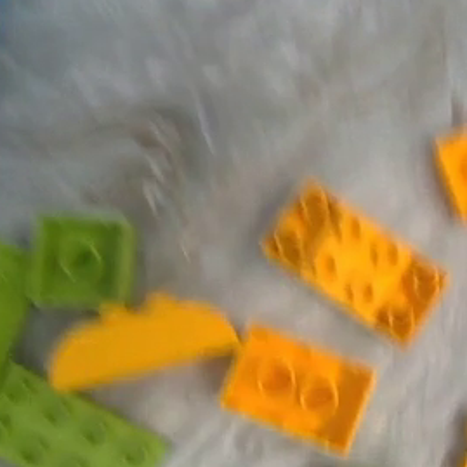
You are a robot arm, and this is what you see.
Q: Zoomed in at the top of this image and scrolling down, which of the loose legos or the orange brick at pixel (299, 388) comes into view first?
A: The loose legos
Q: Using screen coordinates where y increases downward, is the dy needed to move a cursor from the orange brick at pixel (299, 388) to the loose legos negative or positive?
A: Negative
